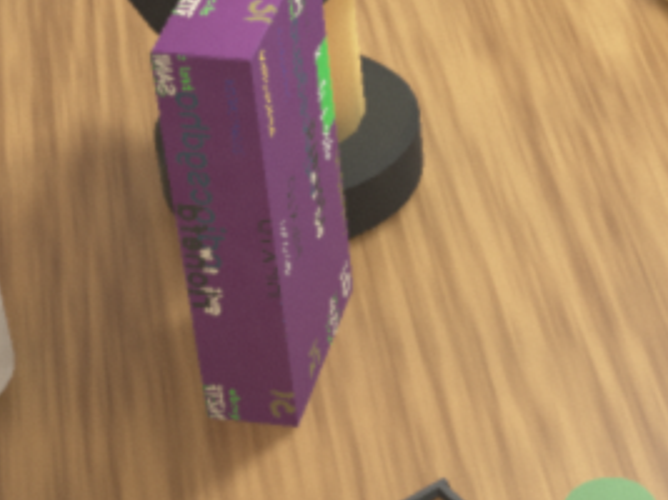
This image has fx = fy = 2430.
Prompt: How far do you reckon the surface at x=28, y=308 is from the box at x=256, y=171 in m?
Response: Around 0.193 meters.

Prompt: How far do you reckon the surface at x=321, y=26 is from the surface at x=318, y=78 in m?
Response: Around 0.021 meters.

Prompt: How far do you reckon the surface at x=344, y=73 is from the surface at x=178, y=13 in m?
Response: Around 0.170 meters.

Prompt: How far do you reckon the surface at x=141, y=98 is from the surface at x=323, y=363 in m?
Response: Around 0.222 meters.

